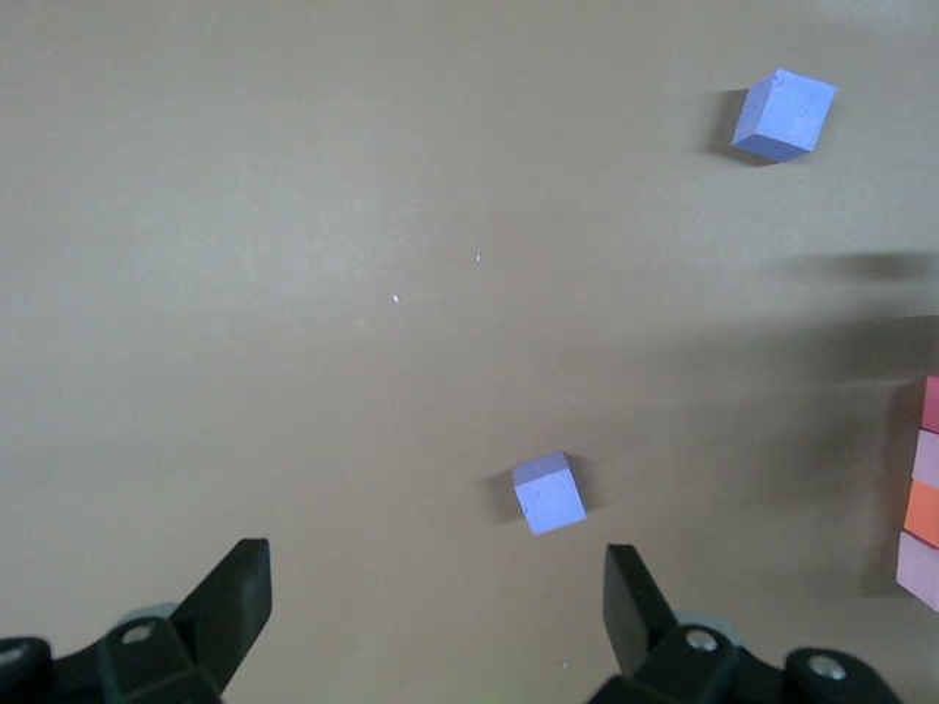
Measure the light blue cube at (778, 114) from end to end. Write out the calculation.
True size ~ 7.9 cm
Endpoints: (744, 102), (820, 129)
Size in pixels = sqrt((820 - 744)**2 + (129 - 102)**2) = 81 px
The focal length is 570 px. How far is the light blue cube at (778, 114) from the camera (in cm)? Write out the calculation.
Depth = focal length * true size / size in pixels = 570 * 7.9 / 81 = 55.6 cm
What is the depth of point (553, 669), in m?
0.68
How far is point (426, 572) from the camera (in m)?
0.67
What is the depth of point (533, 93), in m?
0.59
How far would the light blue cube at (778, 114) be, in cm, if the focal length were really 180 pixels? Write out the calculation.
Depth = focal length * true size / size in pixels = 180 * 7.9 / 81 = 17.6 cm
